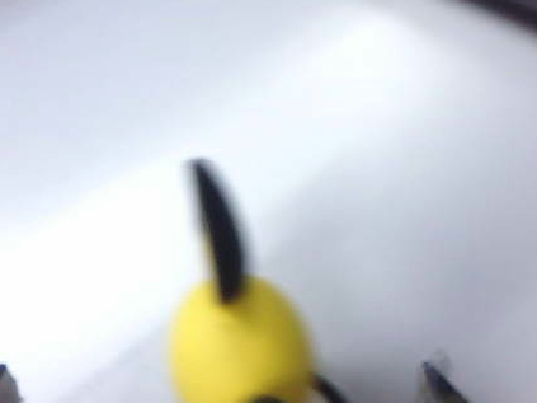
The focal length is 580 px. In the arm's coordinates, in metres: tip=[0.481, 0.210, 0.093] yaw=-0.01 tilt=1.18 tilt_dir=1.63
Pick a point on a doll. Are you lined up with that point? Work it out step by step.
Doll: at (238, 354)
Going straight down, the gripper lands at: (235, 393)
Offset right in the image ≈ 0.000 m
Offset up in the image ≈ 0.007 m
Image right, in the arm's axes = (cos(yaw), sin(yaw)) = (cos(-0.01), sin(-0.01)) = (1.000, -0.010)
Image up, in the arm's axes = (-sin(yaw), cos(yaw)) = (0.010, 1.000)
Move = offset right · image right + offset up · image up = 0.000 · (1.000, -0.010) + 0.007 · (0.010, 1.000) = (0.000, 0.007) m
New position = tip + move = (0.481, 0.210) + (0.000, 0.007) = (0.481, 0.217) m
Distance to move = √(0.000² + 0.007²) = 0.007 m
Lined up (within 0.02 m)? 0.007 < 0.02, so yes
